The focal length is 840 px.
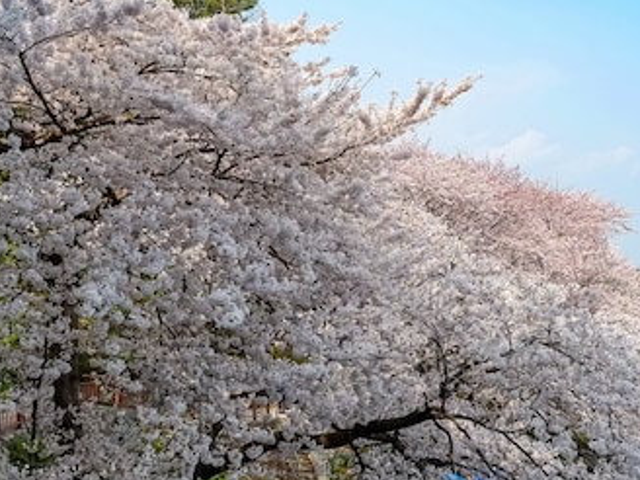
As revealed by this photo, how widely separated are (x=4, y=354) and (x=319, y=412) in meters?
2.22

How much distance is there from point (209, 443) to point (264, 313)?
0.99m

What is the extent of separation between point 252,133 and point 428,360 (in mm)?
2251

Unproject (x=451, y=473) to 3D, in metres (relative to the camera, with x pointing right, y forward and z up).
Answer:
(1.10, 6.83, -1.95)

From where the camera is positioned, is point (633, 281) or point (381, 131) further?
point (633, 281)

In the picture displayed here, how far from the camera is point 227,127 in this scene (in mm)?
5484

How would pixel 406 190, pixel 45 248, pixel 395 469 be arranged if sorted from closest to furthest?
pixel 45 248 → pixel 395 469 → pixel 406 190

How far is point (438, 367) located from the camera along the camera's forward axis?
6.34 m

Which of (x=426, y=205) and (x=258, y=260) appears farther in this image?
(x=426, y=205)

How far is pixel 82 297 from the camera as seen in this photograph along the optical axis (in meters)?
5.02

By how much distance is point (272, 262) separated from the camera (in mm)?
6014

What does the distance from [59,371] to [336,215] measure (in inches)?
89.2

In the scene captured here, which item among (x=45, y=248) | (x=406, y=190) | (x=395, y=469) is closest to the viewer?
(x=45, y=248)

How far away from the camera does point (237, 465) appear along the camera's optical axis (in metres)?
5.91

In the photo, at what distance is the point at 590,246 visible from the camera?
26380mm

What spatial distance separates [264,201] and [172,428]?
1762 millimetres

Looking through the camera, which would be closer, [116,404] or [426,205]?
[116,404]

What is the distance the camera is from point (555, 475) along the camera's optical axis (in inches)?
251

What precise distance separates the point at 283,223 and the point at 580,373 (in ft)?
8.09

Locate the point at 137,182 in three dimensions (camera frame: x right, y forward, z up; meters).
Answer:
(-1.24, 5.86, 0.39)

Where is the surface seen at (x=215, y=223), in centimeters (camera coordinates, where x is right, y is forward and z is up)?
(-68, 559, 10)

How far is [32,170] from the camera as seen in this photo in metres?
5.63

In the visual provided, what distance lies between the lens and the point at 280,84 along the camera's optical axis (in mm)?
6253
